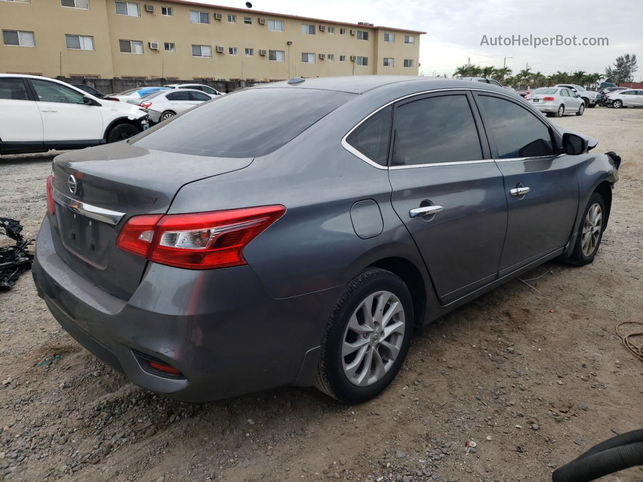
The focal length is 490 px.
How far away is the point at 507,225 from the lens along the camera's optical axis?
3.28 meters

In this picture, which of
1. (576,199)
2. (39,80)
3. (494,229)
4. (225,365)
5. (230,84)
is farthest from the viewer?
(230,84)

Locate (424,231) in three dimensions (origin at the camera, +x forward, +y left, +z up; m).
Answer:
(2.65, -0.56, 0.05)

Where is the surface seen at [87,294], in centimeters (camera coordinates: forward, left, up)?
(222, 107, -24)

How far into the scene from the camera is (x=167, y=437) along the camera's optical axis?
7.76ft

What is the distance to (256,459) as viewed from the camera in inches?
88.4

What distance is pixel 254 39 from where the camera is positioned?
40812 millimetres

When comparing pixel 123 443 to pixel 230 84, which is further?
pixel 230 84

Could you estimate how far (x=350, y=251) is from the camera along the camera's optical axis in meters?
2.25

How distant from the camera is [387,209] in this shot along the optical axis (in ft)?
8.07

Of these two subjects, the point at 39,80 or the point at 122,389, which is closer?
the point at 122,389

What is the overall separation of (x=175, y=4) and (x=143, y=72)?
226 inches

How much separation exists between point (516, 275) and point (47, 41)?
3606cm

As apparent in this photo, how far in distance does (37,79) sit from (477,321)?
32.4 ft

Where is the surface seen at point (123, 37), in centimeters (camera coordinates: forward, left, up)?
(3469, 1407, 1447)

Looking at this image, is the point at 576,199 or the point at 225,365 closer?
the point at 225,365

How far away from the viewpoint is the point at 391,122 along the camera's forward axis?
2.70m

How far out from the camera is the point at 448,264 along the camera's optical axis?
2.90 meters

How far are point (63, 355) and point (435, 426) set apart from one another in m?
2.27

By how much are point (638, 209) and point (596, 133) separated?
37.0 feet

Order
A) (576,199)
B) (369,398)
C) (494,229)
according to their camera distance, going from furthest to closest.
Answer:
(576,199), (494,229), (369,398)

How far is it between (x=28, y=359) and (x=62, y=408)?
63cm

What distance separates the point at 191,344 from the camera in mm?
1902
